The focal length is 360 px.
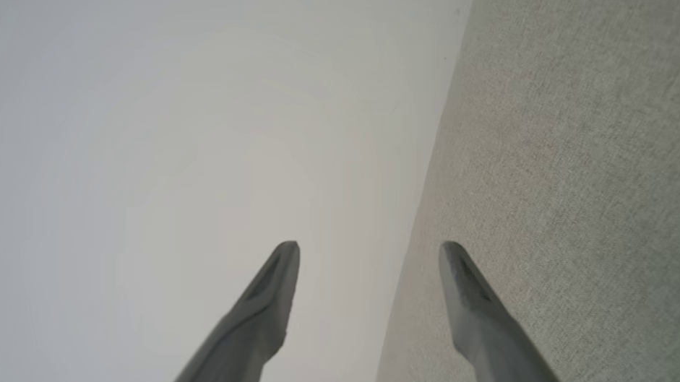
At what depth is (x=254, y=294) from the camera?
0.293ft

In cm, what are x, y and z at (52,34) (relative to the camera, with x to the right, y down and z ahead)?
(-39.3, -21.5, 49.8)

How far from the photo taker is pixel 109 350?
2.307 feet

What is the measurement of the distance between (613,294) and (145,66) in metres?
0.593

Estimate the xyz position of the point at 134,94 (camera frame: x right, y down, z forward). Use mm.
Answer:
(-302, -141, 539)

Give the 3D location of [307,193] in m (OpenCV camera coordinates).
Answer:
(-0.056, 0.006, 0.625)

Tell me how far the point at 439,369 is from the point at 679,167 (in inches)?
9.86

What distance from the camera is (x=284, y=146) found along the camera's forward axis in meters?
0.589

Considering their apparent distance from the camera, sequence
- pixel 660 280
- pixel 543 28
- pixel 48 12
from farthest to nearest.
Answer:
pixel 48 12 > pixel 543 28 > pixel 660 280

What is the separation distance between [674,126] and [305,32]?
1.592ft

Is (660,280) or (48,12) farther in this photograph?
(48,12)

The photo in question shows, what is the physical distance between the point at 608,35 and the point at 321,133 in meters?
0.461

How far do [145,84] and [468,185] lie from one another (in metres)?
0.489

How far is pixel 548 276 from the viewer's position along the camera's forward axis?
0.578ft

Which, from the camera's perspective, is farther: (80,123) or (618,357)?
(80,123)

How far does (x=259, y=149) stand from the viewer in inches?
23.17

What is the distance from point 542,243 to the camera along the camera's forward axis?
0.597 ft

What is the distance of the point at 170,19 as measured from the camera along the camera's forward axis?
1.655 feet

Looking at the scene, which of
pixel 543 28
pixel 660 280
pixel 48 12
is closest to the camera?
pixel 660 280

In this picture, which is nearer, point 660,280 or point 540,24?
point 660,280

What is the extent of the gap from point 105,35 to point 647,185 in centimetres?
61.9

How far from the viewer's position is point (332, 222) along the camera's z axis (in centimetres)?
65.0

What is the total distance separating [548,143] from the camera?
0.183m
